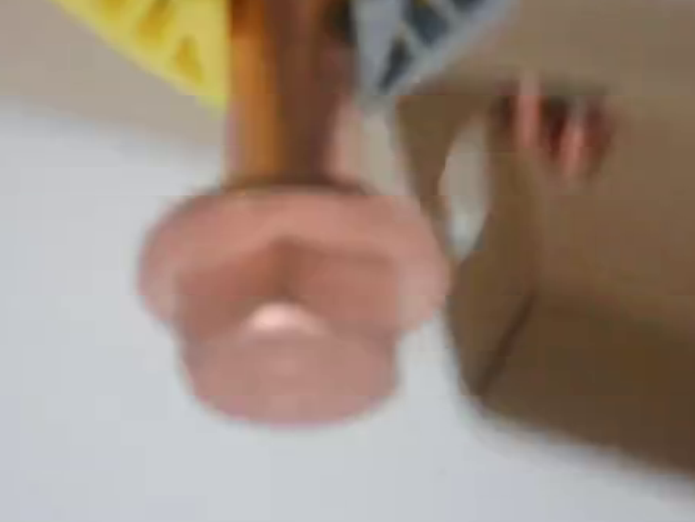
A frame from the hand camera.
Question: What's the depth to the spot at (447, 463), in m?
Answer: 0.435 meters

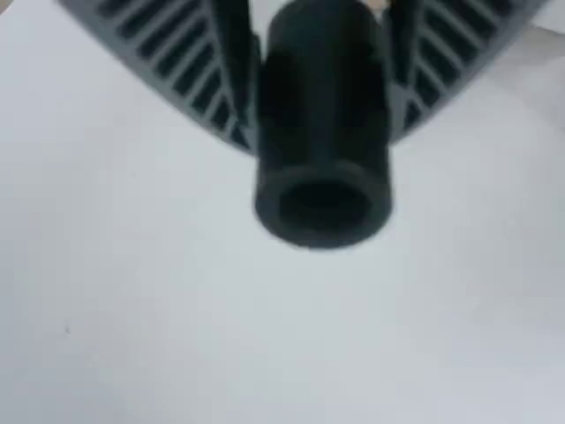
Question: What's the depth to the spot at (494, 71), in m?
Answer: 0.231 meters

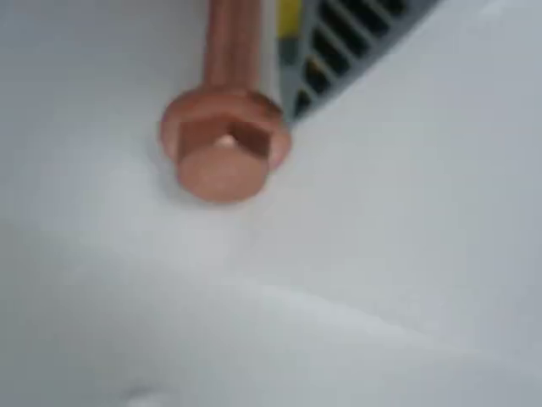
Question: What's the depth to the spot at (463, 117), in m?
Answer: 0.140 meters

